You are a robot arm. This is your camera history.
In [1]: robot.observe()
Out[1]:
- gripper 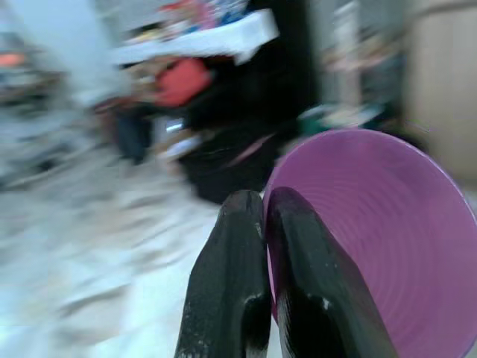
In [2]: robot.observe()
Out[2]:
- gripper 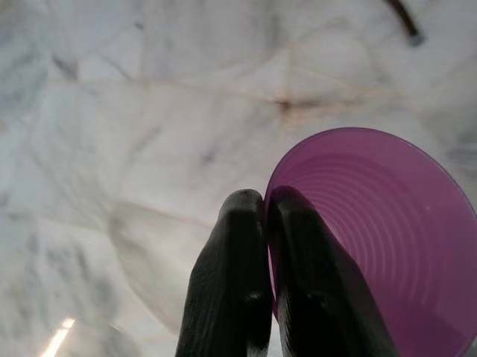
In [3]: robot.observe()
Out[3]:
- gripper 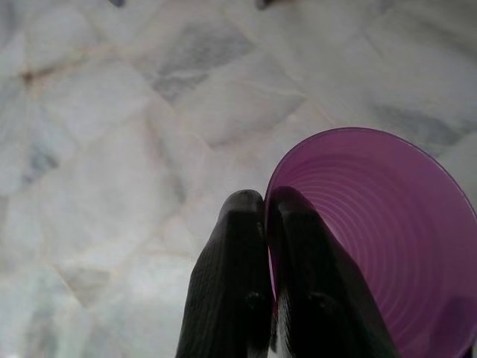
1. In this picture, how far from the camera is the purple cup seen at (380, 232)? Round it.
0.13 meters.
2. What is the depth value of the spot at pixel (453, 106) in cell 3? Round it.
0.79 meters.
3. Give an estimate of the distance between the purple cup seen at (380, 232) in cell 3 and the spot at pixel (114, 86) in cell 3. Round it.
0.85 meters.
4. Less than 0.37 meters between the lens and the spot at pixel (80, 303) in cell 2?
No.
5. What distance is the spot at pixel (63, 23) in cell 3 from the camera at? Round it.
0.87 meters.
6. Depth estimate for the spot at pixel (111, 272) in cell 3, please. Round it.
0.77 meters.
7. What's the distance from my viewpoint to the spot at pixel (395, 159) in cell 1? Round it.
0.12 meters.
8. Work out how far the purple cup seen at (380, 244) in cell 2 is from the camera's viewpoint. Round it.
0.13 meters.
